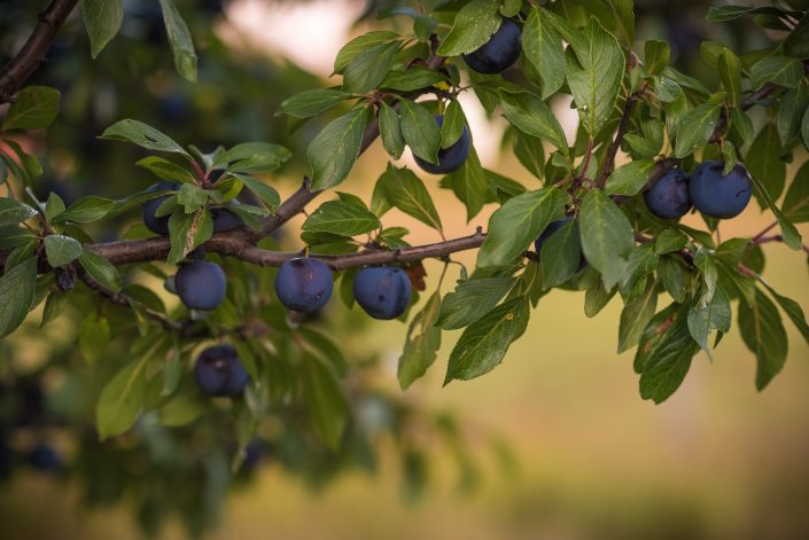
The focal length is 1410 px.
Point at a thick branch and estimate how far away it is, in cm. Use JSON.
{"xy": [371, 255], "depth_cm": 75.8}
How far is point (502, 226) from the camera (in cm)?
65.2
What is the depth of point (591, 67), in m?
0.696
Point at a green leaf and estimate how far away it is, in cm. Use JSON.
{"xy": [596, 76], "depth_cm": 69.5}
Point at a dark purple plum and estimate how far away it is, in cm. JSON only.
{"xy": [720, 189], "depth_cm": 71.4}
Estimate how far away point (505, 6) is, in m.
0.716
